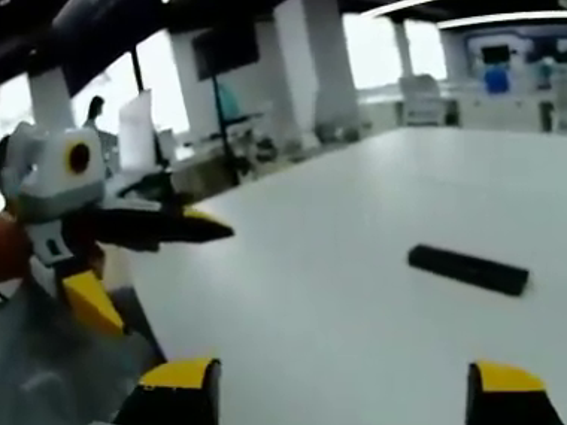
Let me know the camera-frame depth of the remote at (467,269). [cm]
30.3 centimetres
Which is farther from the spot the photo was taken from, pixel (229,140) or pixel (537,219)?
Pixel (229,140)
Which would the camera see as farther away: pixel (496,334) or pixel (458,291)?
Pixel (458,291)
